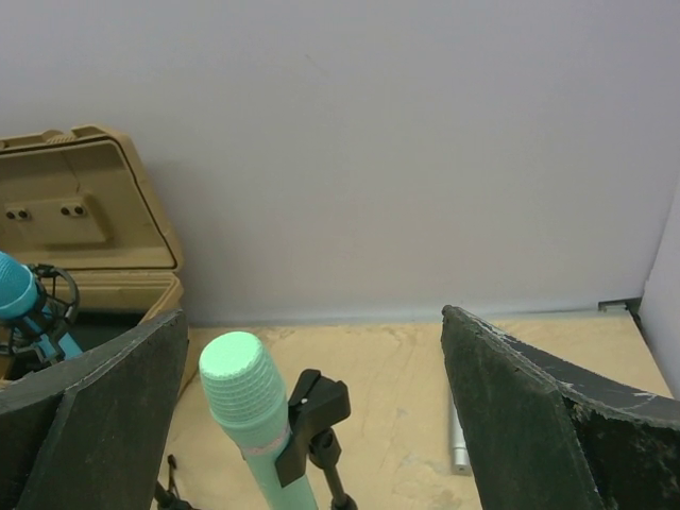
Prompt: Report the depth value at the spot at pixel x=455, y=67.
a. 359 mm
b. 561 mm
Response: b

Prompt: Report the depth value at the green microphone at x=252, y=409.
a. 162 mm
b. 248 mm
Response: b

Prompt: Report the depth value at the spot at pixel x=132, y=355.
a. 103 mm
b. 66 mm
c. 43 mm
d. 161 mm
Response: a

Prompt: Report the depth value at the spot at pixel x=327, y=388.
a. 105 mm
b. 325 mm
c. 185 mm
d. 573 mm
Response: b

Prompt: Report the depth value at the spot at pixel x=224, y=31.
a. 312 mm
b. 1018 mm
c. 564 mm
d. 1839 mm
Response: c

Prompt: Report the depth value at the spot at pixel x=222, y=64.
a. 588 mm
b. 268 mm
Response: a

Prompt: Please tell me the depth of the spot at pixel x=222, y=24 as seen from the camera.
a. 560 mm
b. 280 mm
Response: a

